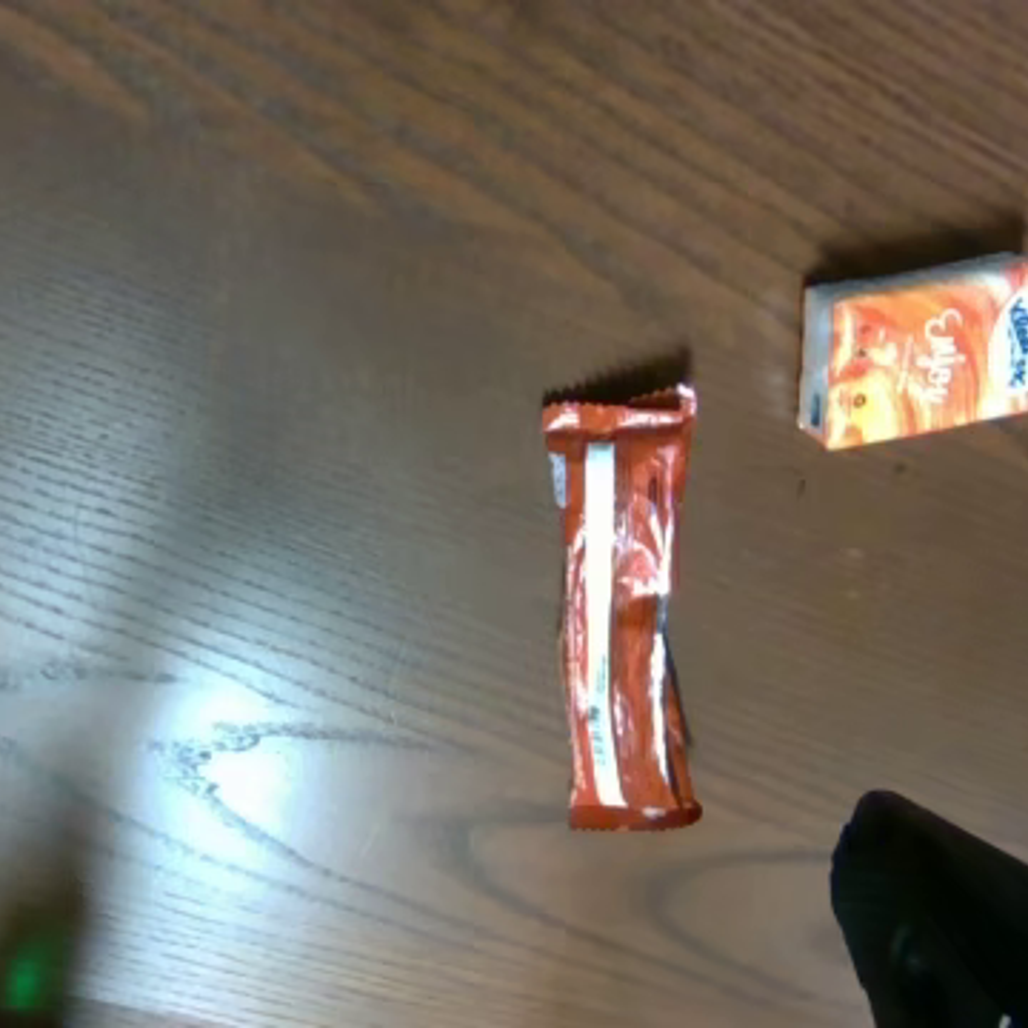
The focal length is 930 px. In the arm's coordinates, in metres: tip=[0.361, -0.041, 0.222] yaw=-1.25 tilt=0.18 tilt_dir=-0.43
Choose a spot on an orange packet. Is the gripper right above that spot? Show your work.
Orange packet: pixel (918, 341)
Going straight down, the gripper lands at: (301, 397)
Offset right in the picture ≈ 0.197 m
Offset up in the picture ≈ 0.024 m
Picture right, in the arm's axes = (cos(yaw), sin(yaw)) = (cos(-1.25), sin(-1.25)) = (0.315, -0.949)
Picture up, in the arm's axes = (-sin(yaw), cos(yaw)) = (0.949, 0.315)
Move = offset right × picture right + offset up × picture up = 0.197 × (0.315, -0.949) + 0.024 × (0.949, 0.315) = (0.085, -0.179) m
Goal = tip + move = (0.361, -0.041) + (0.085, -0.179) = (0.446, -0.220) m
Length of the move = √(0.085² + (-0.179)²) = 0.198 m
Lined up (within 0.02 m)? 0.198 ≥ 0.02, so no
